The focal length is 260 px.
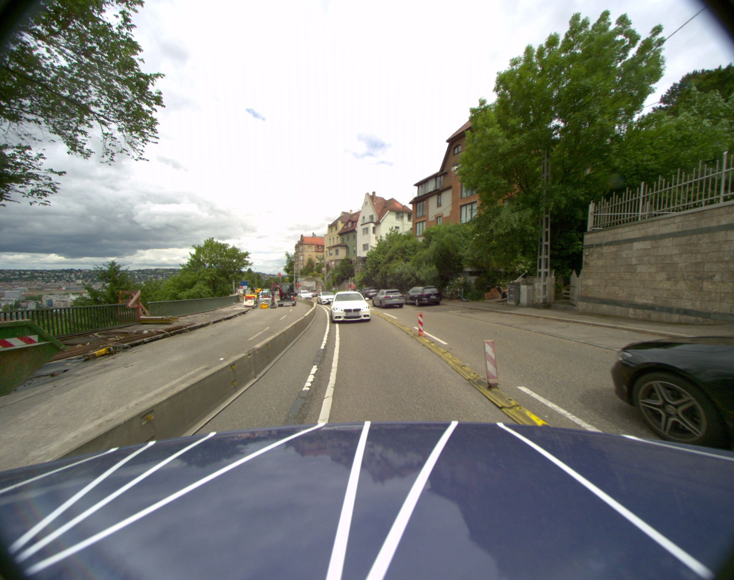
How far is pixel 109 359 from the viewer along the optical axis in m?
7.11

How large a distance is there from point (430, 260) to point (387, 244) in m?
11.2

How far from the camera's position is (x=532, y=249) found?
12.4 meters

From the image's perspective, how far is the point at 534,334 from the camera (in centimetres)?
816

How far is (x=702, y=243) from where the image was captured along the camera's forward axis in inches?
267

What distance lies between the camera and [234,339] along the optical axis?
956 centimetres

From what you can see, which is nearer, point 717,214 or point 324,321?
point 717,214

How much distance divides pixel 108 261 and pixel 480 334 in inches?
1597

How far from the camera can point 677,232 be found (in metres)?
7.39

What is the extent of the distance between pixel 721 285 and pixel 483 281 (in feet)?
43.2

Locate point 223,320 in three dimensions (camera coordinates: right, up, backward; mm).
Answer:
(-8945, -1714, -15863)

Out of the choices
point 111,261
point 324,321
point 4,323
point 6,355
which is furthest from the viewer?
point 111,261

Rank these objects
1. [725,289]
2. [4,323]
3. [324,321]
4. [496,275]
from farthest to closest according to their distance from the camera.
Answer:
[496,275] > [324,321] > [4,323] > [725,289]

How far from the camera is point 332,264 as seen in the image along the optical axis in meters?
72.4

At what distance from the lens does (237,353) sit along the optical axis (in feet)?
23.8

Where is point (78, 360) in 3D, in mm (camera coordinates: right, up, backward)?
(-7576, -1762, -6744)

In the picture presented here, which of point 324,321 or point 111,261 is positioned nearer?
point 324,321

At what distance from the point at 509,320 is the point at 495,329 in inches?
82.4

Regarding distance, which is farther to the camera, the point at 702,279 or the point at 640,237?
the point at 640,237

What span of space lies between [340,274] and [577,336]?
2086 inches

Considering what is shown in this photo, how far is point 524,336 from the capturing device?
26.6ft

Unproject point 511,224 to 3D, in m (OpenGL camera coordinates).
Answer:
(6.39, 3.05, -11.51)

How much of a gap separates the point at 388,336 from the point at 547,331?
17.2 ft
